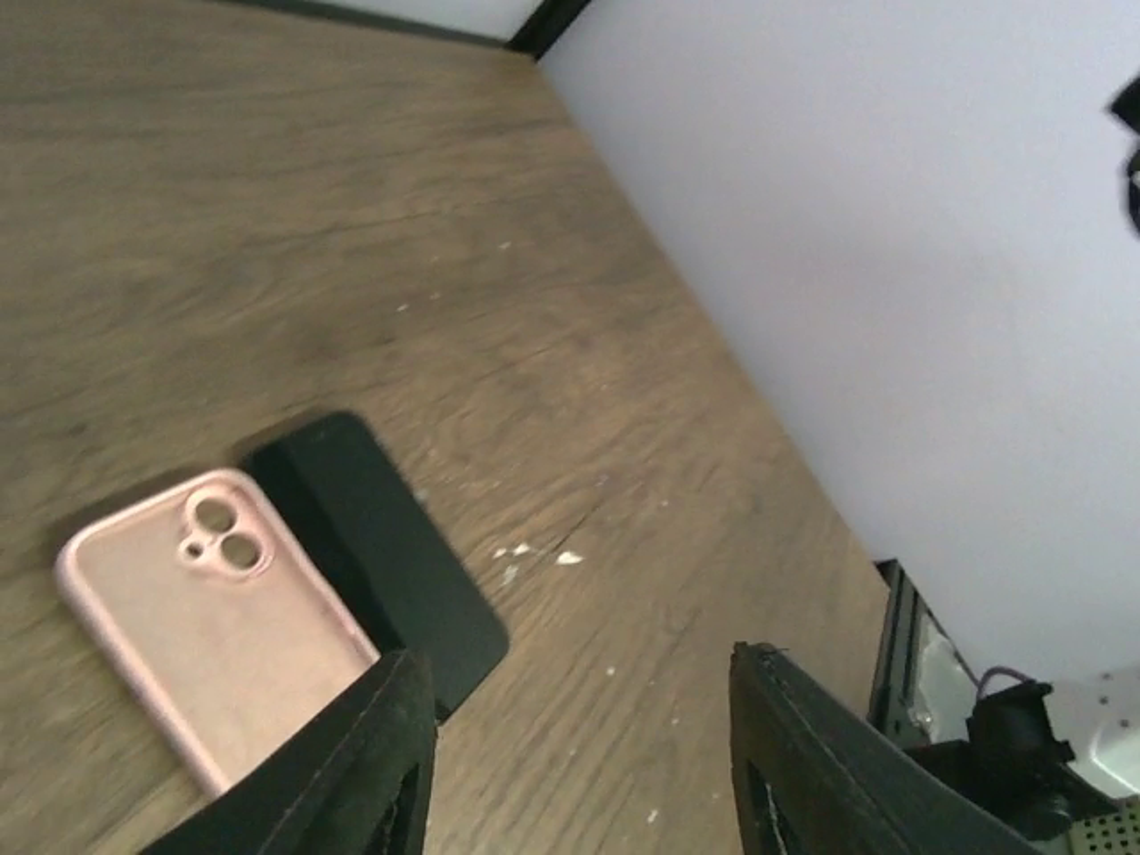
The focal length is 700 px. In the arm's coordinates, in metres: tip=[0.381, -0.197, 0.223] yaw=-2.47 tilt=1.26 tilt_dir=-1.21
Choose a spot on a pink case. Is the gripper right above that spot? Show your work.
Pink case: at (205, 615)
Spot straight below the gripper: below the picture
Error right in the picture: about -0.003 m
Error up in the picture: about 0.082 m
Picture right, in the arm's axes = (cos(yaw), sin(yaw)) = (cos(-2.47), sin(-2.47)) = (-0.783, -0.622)
Picture up, in the arm's axes = (-sin(yaw), cos(yaw)) = (0.622, -0.783)
Move = error right * picture right + error up * picture up = -0.003 * (-0.783, -0.622) + 0.082 * (0.622, -0.783) = (0.053, -0.062) m
Goal = tip + move = (0.381, -0.197) + (0.053, -0.062) = (0.434, -0.259) m
Length of the move = sqrt(0.053^2 + (-0.062)^2) = 0.082 m
Lined up (within 0.02 m)? 0.082 >= 0.02, so no
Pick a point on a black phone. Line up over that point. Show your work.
Black phone: at (383, 553)
Spot straight below the gripper: below the picture
Error right in the picture: about 0.063 m
Error up in the picture: about 0.132 m
Picture right, in the arm's axes = (cos(yaw), sin(yaw)) = (cos(-2.47), sin(-2.47)) = (-0.783, -0.622)
Picture up, in the arm's axes = (-sin(yaw), cos(yaw)) = (0.622, -0.783)
Move = error right * picture right + error up * picture up = 0.063 * (-0.783, -0.622) + 0.132 * (0.622, -0.783) = (0.033, -0.143) m
Goal = tip + move = (0.381, -0.197) + (0.033, -0.143) = (0.414, -0.340) m
Length of the move = sqrt(0.033^2 + (-0.143)^2) = 0.147 m
Already lined up (within 0.02 m)? 0.147 >= 0.02, so no
